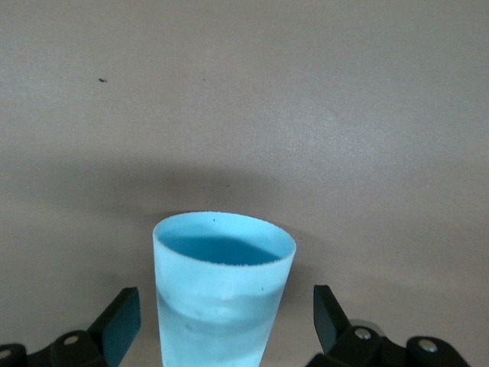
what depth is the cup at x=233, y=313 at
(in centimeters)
13.9cm
